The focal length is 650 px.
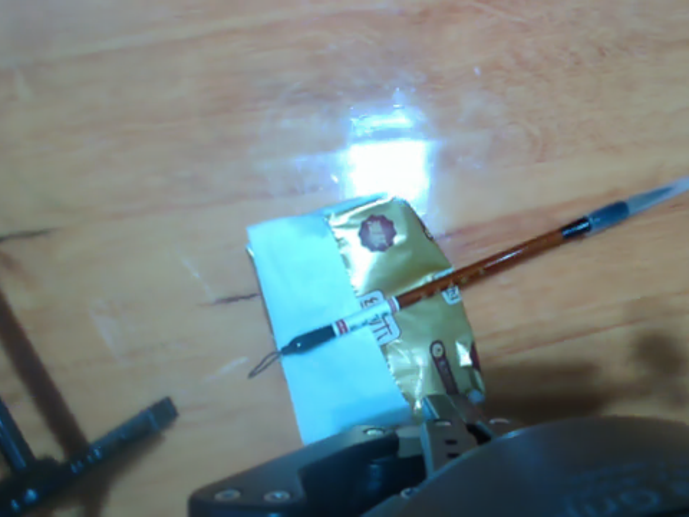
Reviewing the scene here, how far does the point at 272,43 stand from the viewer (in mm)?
390

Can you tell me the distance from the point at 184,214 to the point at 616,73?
265mm

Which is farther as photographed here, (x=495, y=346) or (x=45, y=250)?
(x=45, y=250)

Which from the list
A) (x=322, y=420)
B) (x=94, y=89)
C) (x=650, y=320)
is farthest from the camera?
(x=94, y=89)

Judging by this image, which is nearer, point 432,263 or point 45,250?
point 432,263

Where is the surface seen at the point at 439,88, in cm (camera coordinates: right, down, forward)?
(5.6, -10.0, 38.2)

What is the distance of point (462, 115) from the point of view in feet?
1.25

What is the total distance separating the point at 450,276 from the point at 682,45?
0.19 meters

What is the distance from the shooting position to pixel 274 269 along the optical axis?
0.33 m

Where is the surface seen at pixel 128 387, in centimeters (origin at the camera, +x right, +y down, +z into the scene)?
(-13.3, 7.9, 39.8)

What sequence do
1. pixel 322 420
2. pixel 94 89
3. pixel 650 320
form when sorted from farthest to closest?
pixel 94 89 > pixel 650 320 > pixel 322 420

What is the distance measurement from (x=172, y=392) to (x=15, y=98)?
0.21 m

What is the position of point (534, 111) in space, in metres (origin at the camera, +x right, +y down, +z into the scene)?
(0.110, -0.085, 0.377)

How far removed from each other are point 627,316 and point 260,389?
0.22 meters

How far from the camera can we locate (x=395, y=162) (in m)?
0.38

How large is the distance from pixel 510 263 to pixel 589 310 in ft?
0.18

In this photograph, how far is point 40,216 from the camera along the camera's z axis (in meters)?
0.40

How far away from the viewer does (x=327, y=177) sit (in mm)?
387

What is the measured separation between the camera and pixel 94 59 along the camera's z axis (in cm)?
39.8

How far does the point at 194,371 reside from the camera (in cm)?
39.4

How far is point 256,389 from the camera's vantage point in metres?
0.39

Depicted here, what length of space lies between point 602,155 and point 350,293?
0.17 m
